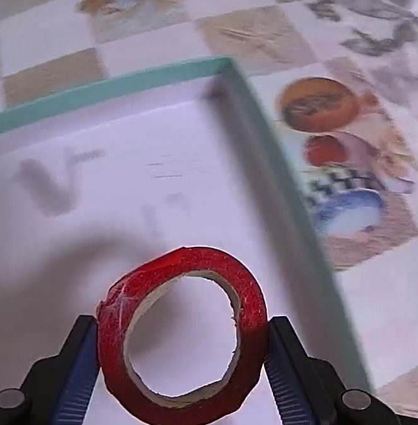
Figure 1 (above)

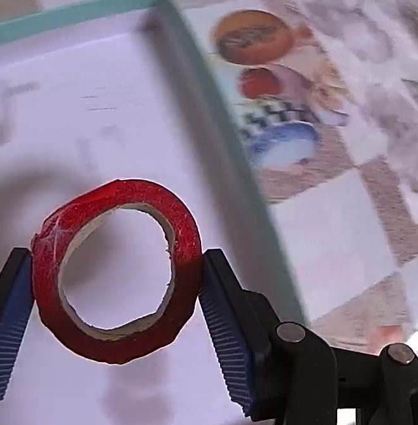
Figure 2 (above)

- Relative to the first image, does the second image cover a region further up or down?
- down
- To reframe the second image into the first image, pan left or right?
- left
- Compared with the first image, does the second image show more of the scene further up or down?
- down
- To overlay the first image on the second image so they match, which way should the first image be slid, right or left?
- left
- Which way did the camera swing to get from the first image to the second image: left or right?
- right
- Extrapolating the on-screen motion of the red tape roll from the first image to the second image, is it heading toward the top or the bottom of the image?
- the top
